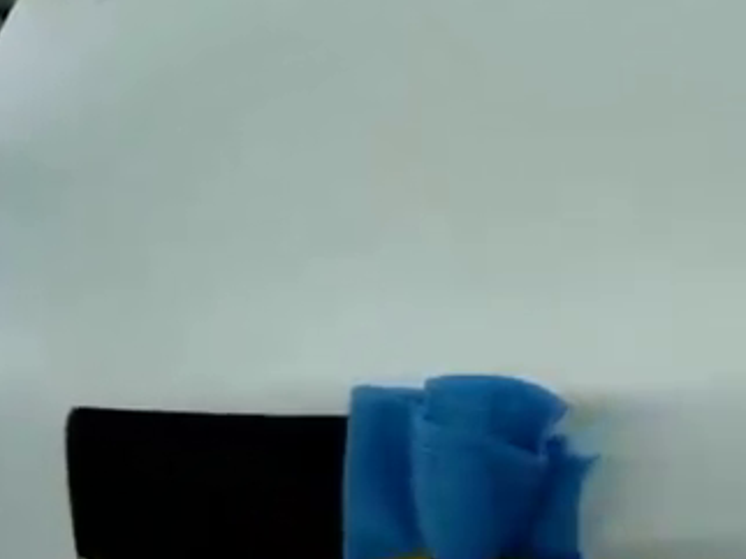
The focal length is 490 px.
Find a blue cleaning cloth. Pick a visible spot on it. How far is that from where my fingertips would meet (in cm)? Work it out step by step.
Where the fingertips would meet: at (482, 538), depth ~ 12.8 cm
Blue cleaning cloth: at (462, 478), depth ~ 10.0 cm
Forward = object depth - fingertip depth = 10.0 - 12.8 = -2.8 cm
Right of the fingertips ~ -0.7 cm
Down from the fingertips ~ -2.6 cm
Distance = sqrt(forward**2 + right**2 + down**2) = sqrt((-2.8)**2 + (-0.7)**2 + (-2.6)**2) = 3.9 cm
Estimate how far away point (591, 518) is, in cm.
12.8
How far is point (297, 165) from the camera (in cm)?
17.0
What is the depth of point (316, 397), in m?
0.156
